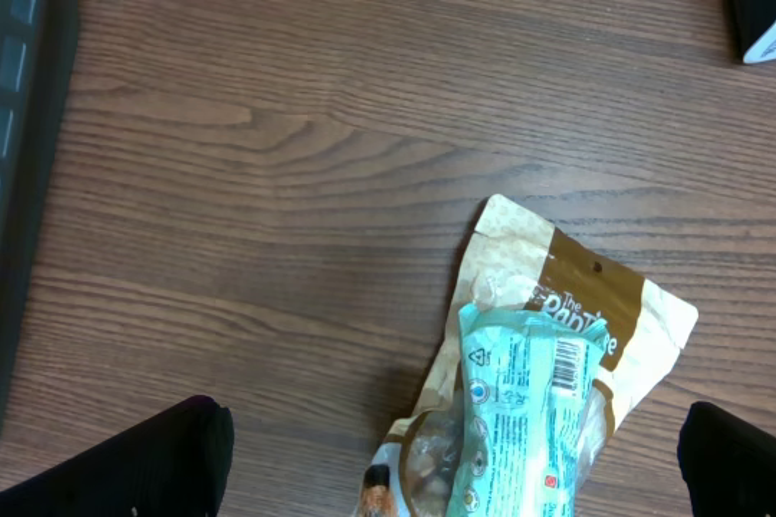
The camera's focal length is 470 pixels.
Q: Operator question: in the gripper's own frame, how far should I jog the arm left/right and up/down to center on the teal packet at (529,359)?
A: You'd move 4 centimetres to the right and 8 centimetres down.
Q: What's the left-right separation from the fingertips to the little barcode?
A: Just about 6 centimetres to the right.
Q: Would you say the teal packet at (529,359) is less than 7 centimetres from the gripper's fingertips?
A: No
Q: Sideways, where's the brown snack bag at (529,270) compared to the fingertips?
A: Looks like 5 centimetres to the right.
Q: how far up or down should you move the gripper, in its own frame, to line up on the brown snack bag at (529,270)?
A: It's 5 centimetres down in the gripper's frame.
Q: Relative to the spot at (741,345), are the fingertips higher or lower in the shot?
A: The fingertips are lower in the shot.
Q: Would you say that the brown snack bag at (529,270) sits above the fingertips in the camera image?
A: Yes.
